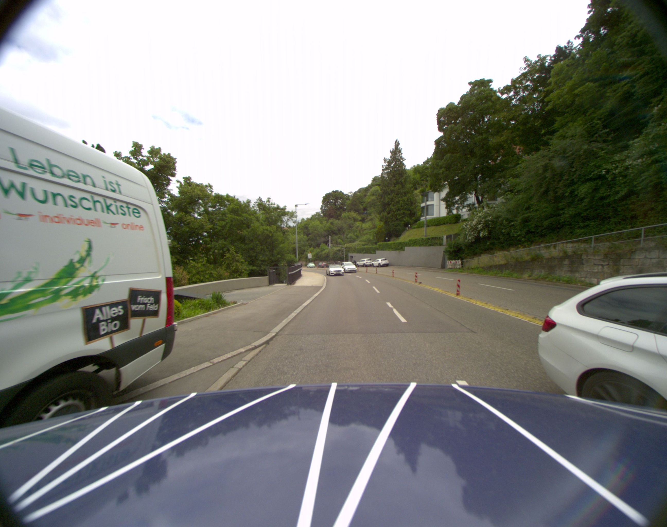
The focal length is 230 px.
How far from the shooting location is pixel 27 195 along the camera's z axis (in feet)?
5.35

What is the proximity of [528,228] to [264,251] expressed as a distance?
73.8 feet

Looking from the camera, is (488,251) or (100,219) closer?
(100,219)

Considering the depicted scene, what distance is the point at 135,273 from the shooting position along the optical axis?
7.76 ft

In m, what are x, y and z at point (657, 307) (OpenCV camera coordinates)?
(2.43, 0.31, 1.77)

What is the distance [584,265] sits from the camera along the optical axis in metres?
11.3

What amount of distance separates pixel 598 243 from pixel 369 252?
42.0m

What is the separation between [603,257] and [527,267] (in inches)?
189

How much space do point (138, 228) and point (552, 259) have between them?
18.0 meters

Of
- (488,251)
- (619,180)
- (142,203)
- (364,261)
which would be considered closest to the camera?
(142,203)

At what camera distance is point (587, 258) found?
1121 cm

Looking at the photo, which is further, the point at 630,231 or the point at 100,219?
the point at 630,231

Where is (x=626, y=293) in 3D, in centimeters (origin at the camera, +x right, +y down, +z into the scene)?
(242, 23, 194)

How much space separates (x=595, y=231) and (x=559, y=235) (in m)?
2.60

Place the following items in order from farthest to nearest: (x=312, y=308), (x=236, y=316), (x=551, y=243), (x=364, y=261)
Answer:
1. (x=364, y=261)
2. (x=551, y=243)
3. (x=312, y=308)
4. (x=236, y=316)

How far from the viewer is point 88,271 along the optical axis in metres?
1.95

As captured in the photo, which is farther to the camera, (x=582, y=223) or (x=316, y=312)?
(x=582, y=223)

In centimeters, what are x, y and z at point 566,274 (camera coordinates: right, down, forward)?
(1216, 42, 1229)

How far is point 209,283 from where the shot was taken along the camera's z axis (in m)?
15.7

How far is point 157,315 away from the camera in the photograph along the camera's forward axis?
2.59 m

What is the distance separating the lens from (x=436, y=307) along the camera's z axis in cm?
827

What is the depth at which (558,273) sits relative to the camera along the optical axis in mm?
12840

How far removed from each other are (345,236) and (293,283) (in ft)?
197
